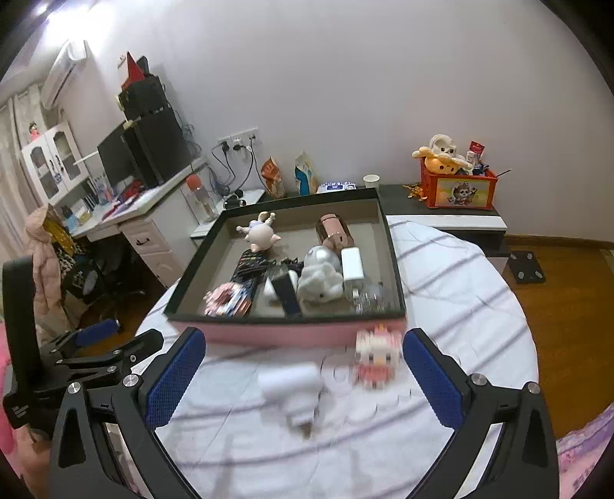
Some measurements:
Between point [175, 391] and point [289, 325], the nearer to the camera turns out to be point [175, 391].
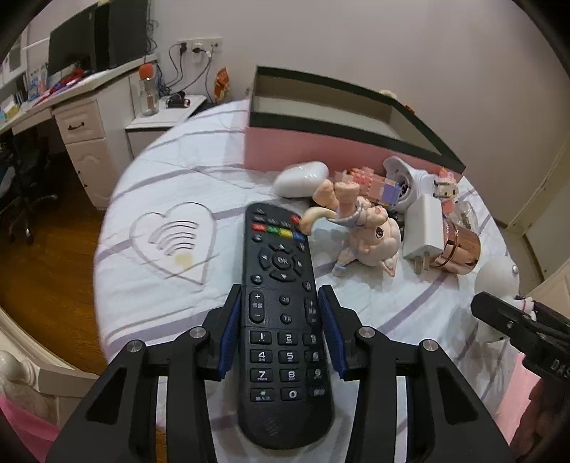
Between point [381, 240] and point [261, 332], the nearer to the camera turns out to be point [261, 332].
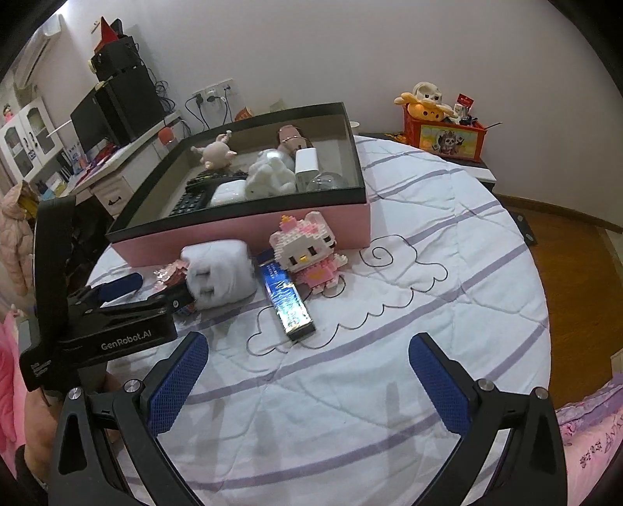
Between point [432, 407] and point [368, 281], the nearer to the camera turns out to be point [432, 407].
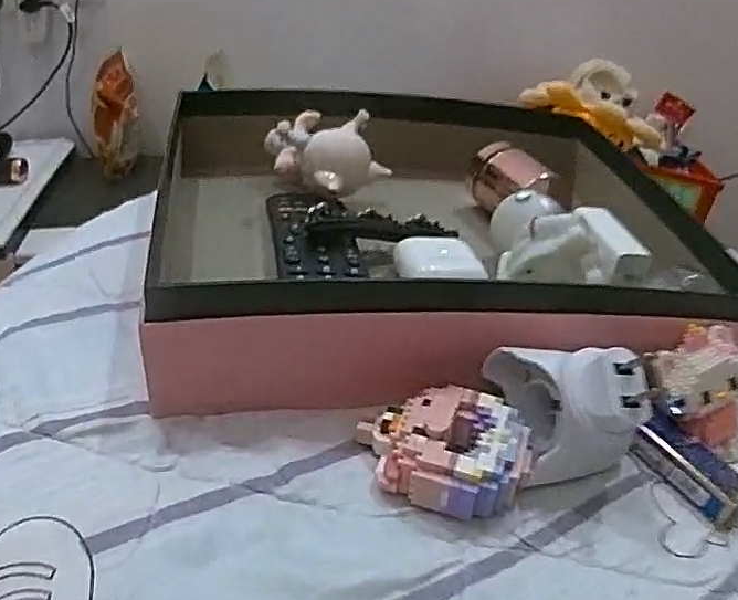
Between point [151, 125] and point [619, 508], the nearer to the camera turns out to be point [619, 508].
